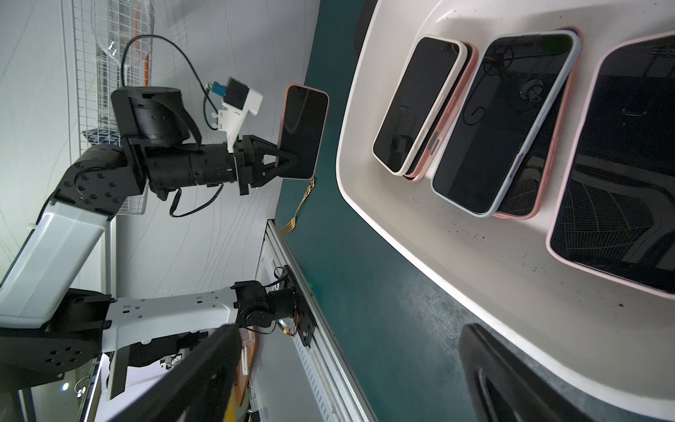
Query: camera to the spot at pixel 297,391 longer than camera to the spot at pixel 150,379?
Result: nope
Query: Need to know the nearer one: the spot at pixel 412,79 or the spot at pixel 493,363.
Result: the spot at pixel 493,363
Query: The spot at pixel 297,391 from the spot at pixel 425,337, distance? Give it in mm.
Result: 404 millimetres
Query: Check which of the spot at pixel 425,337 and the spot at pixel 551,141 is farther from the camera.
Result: the spot at pixel 425,337
